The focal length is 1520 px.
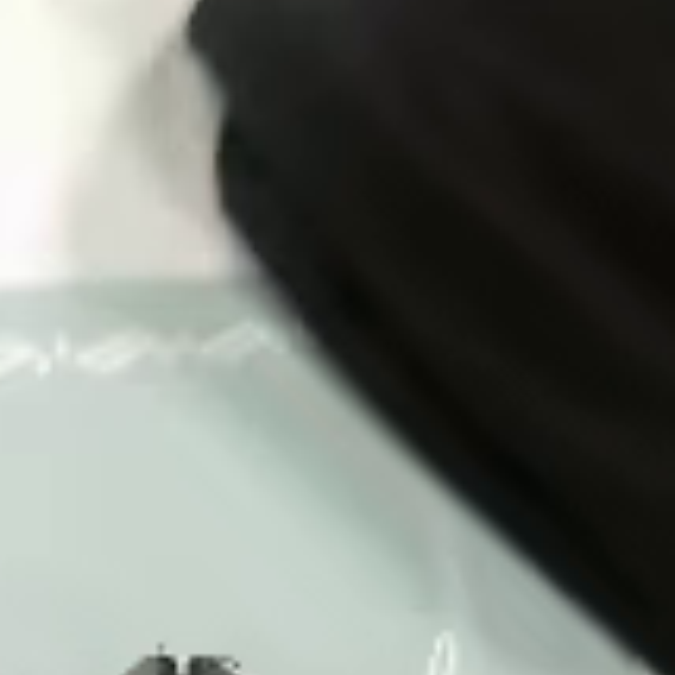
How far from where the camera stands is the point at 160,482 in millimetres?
391

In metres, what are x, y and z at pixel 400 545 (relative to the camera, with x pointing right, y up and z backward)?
(0.018, -0.059, -0.429)

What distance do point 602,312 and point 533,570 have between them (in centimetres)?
8.0

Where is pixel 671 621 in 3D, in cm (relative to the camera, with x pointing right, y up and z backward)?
(10.1, -8.6, -46.3)

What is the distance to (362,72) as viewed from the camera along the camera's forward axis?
1.299 feet

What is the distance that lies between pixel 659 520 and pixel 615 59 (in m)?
0.132

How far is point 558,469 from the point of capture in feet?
1.430

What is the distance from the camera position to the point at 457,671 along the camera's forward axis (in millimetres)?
434

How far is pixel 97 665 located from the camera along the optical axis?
1.232ft

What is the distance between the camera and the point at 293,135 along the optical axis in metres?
0.395

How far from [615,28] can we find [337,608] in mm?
179

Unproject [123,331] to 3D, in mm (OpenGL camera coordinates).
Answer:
(-55, 2, -391)

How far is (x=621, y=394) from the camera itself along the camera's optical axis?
17.23 inches

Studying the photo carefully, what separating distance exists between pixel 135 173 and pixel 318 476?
0.096m

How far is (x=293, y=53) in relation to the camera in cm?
39.2

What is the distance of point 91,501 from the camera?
0.380 metres

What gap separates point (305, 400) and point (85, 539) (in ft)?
0.248

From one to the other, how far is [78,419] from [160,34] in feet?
0.347
